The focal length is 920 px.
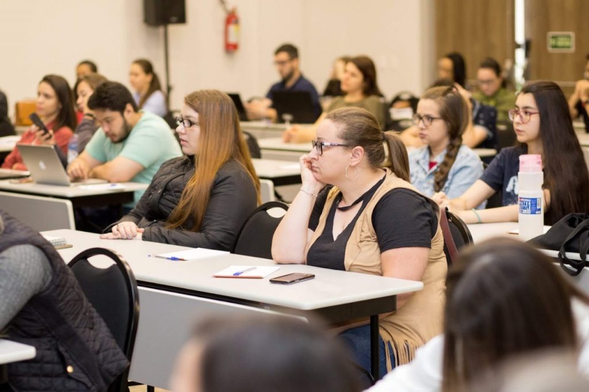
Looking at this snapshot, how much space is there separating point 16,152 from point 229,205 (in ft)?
10.3

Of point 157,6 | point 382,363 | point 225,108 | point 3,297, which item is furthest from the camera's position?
point 157,6

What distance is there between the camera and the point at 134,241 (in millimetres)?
3699

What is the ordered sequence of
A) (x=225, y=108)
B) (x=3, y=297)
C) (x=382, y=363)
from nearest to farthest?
(x=3, y=297), (x=382, y=363), (x=225, y=108)

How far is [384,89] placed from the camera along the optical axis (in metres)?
11.8

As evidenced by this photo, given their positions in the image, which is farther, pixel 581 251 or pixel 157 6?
pixel 157 6

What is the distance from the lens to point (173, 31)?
35.9ft

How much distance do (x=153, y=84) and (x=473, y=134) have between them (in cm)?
328

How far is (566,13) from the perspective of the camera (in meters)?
10.2

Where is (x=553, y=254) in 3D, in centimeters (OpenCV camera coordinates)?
(90, 21, 319)

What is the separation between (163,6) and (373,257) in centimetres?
808

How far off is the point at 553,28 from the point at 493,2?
85 centimetres

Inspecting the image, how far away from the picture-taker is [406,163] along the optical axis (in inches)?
123

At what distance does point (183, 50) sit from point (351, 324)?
341 inches

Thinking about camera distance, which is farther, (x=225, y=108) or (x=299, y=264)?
(x=225, y=108)

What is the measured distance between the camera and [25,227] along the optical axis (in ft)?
7.05

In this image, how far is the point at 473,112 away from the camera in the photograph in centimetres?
667

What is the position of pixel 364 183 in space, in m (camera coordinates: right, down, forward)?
(0.23, -0.04, 3.02)

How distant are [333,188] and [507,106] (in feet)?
17.7

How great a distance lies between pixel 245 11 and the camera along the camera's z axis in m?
11.5

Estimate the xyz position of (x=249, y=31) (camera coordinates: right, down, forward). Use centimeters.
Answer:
(-57, -208, 1163)

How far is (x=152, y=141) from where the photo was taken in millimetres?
5078

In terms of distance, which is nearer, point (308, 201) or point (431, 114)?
point (308, 201)
